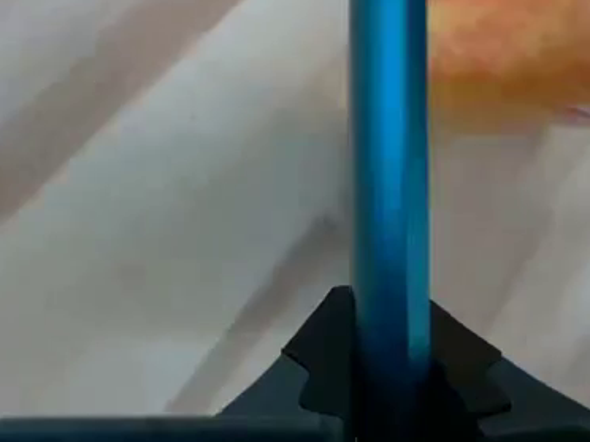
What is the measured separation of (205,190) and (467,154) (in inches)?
6.37

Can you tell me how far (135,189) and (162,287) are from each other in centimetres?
4.2

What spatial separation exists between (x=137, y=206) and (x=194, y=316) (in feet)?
0.171

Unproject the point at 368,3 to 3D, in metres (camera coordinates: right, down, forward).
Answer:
(0.010, -0.030, 0.071)

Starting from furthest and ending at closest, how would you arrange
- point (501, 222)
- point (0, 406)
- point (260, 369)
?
point (501, 222) > point (260, 369) > point (0, 406)

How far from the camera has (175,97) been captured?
0.220m

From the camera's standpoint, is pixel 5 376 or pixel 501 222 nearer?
pixel 5 376

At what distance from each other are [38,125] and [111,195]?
0.118 feet

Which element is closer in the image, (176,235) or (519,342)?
(176,235)

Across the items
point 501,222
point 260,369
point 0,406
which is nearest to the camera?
point 0,406

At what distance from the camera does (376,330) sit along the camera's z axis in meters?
0.069

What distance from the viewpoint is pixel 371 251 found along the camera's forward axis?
70 millimetres

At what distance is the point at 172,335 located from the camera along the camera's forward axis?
0.716 feet

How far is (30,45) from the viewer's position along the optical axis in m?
0.196

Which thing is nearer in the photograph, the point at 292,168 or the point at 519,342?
the point at 292,168

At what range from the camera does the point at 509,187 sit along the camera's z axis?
317 mm

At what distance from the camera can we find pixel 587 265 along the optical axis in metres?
0.356

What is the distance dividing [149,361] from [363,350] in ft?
0.529

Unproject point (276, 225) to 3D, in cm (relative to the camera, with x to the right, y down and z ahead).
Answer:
(-0.8, 0.2, 24.1)

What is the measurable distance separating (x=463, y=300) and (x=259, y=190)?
0.472ft

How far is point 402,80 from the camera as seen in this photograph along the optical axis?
0.068m

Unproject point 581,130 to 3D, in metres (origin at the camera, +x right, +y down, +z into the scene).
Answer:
(0.206, -0.065, 0.355)

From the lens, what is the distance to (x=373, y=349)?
0.070 meters
